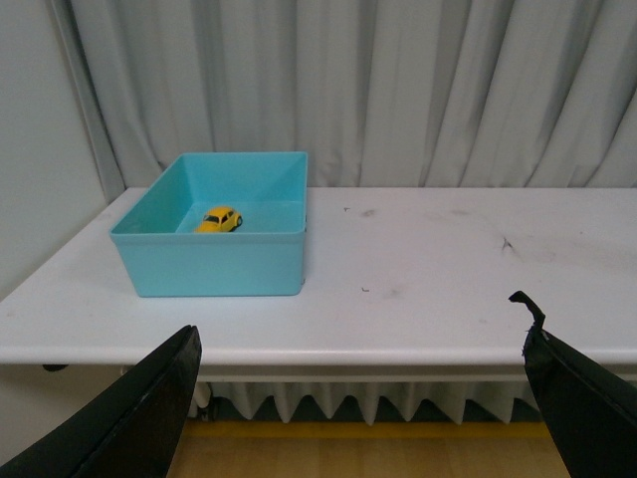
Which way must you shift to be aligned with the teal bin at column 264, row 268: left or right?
left
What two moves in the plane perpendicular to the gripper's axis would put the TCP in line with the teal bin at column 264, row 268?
7.4 centimeters left, 19.8 centimeters down
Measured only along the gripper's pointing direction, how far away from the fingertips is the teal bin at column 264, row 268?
~32.9 centimeters
